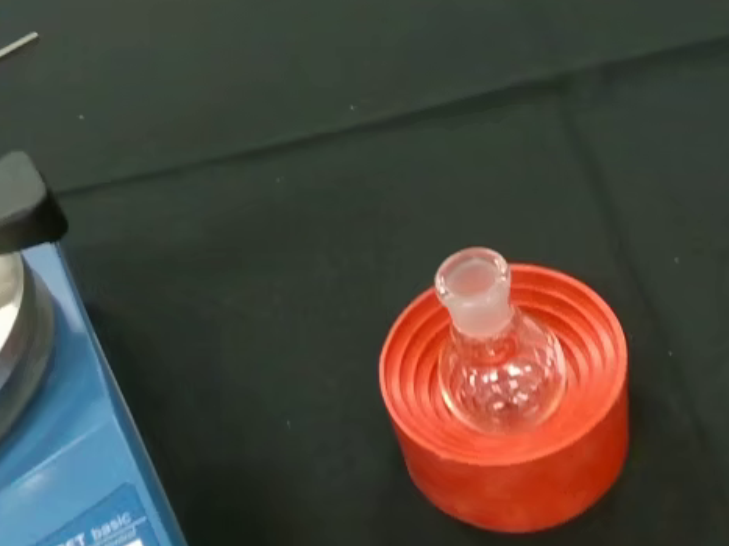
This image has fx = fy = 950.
[request] From where this photo was taken, how far away is the spot at pixel x=726, y=220? Report lengths in millimetres.
[reply] 444 millimeters
[request] From where this photo was taken, how far away is the flask at x=494, y=364? Report lengths in millimetres.
[reply] 345 millimeters
[request] From where this photo was taken, how far away is the spot at pixel x=362, y=311? Report lengths in millimetres.
[reply] 454 millimeters
[request] From where this photo was taken, how far away is the spot at pixel x=492, y=125? Report lengths in millimetres.
[reply] 527 millimeters
[request] From where this photo was taken, how far away is the spot at pixel x=395, y=206? Report lengths in millimetres.
[reply] 498 millimeters
[request] From where this photo was taken, how far away is the spot at pixel x=208, y=495? Report lengths in millimetres.
[reply] 402 millimeters
[request] How far does the spot at pixel x=294, y=382 lie from the point of view of this shot? Report lengths in millimetres.
[reply] 433 millimeters
